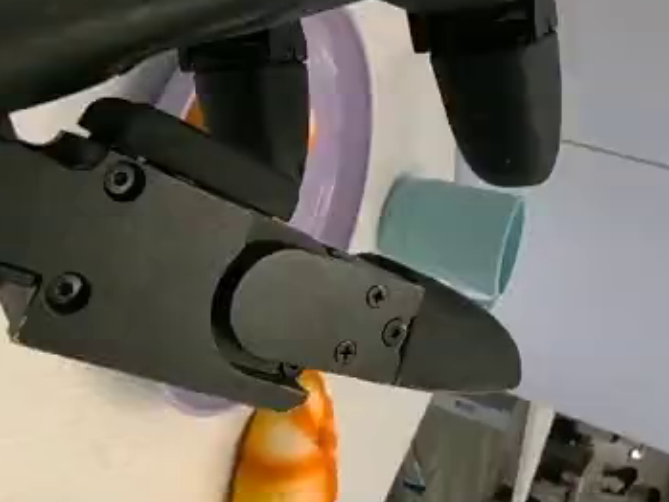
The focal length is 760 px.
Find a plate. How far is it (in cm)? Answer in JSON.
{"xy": [344, 127], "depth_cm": 43.3}
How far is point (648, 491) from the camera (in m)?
4.285
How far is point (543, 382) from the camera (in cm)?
87.6
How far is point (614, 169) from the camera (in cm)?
66.5
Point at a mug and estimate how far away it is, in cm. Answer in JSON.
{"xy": [455, 238], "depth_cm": 55.3}
